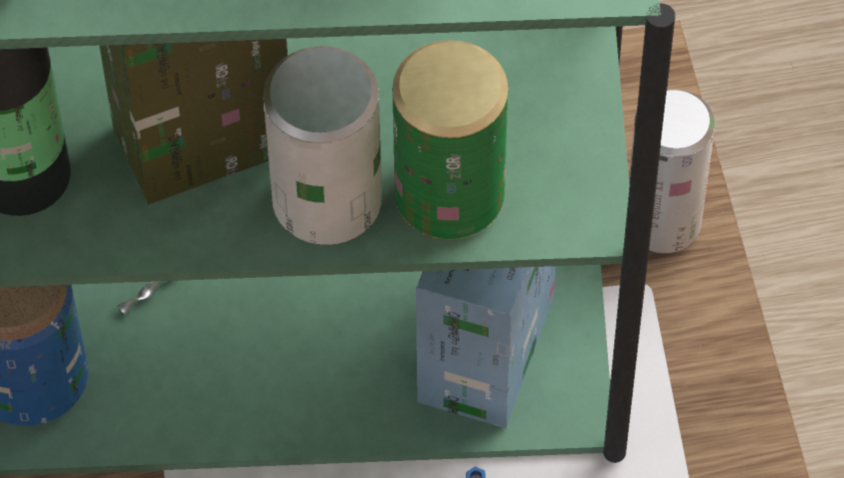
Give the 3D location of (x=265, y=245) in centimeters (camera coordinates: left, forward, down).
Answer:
(9.4, 187.6, 0.4)

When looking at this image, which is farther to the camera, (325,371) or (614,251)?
(325,371)

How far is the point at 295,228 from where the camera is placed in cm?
186.5

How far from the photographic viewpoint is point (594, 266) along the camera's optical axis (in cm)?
215.7

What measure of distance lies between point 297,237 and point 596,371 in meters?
0.32

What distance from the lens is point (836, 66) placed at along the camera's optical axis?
321.2 cm

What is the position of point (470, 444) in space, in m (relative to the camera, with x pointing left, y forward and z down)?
(-0.032, 2.088, 0.137)

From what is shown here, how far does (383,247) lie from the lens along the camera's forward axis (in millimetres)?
1875

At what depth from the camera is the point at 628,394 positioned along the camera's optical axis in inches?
79.12

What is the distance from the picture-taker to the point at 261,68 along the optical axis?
1.82m

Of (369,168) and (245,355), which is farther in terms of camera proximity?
(245,355)

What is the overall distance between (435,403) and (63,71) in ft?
1.15

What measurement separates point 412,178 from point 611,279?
36.6 centimetres

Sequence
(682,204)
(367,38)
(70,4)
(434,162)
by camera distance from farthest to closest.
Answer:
(682,204)
(367,38)
(434,162)
(70,4)

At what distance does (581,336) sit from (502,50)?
26.5 centimetres

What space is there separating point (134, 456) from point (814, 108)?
1.28 m

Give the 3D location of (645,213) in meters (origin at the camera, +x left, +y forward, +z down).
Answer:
(-0.129, 1.816, -0.015)

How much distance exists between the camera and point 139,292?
7.030 feet

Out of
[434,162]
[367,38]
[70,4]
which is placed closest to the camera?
[70,4]

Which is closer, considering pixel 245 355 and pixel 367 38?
pixel 367 38

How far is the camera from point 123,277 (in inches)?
73.57

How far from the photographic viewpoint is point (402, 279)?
215.3 centimetres

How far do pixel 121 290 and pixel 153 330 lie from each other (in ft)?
0.13
